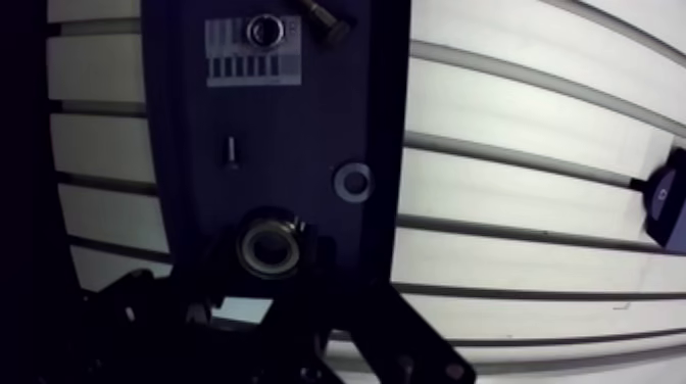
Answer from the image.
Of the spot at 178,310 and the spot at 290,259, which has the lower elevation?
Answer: The spot at 290,259
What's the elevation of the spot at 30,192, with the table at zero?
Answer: 26 mm
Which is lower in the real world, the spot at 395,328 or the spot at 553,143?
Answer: The spot at 553,143
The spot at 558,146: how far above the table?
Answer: 0 mm
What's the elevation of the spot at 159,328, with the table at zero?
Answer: 136 mm
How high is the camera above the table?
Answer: 207 mm
